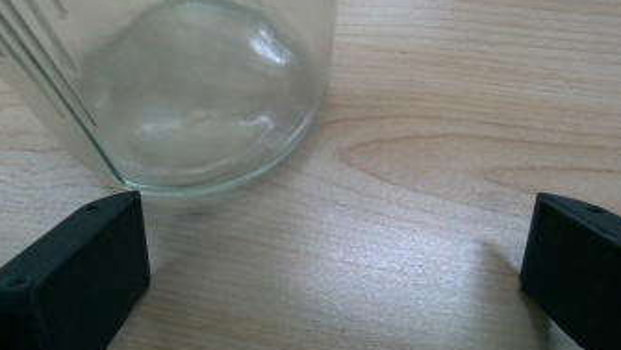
If I'm looking through this camera, how far away is the surface at <412, 313>?
(A) 110 mm
(B) 50 mm
(C) 74 mm
(D) 164 mm

A

Could you figure out which of the surface at <508, 158> and the surface at <618, 265> is farther away?
(A) the surface at <618, 265>
(B) the surface at <508, 158>

B

From where this photo was taken, how far away is the surface at <588, 119>?
(A) 88 mm
(B) 363 mm
(C) 227 mm
(D) 141 mm

D

please estimate depth for the surface at <39, 299>
(A) 107 mm
(B) 203 mm
(C) 57 mm

C

Checking: how far is the surface at <414, 169> from my camera right now?
(A) 257 mm
(B) 131 mm

B

How far is the surface at <178, 219> from where the picture was taken?
(A) 172 mm
(B) 122 mm

B

Could you work out the distance between the surface at <508, 158> and the surface at <618, 265>?
(A) 68 mm
(B) 247 mm
(C) 36 mm
(D) 130 mm

A

